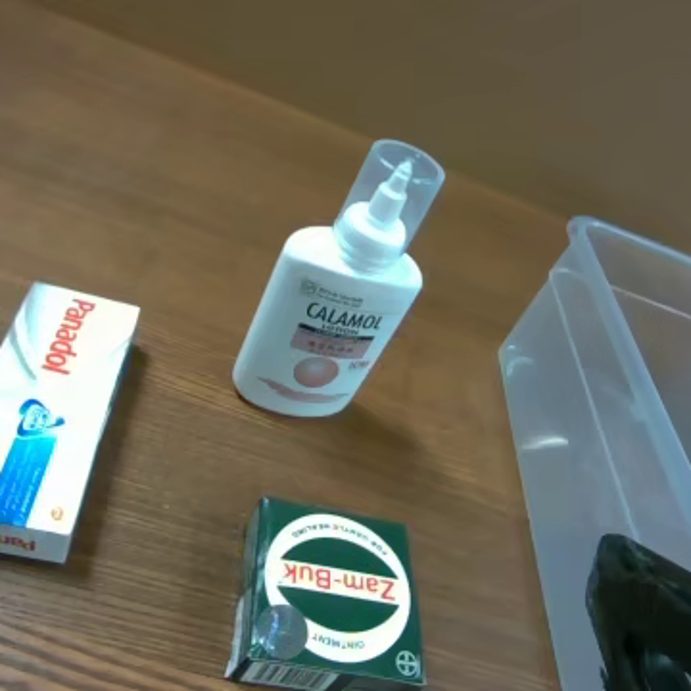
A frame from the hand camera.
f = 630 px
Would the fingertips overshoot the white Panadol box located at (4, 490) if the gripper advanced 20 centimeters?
yes
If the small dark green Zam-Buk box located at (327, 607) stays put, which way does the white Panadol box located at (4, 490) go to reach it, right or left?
right
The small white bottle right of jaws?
yes
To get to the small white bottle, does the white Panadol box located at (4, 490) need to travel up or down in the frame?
up
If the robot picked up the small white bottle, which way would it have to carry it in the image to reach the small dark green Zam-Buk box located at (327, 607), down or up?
down
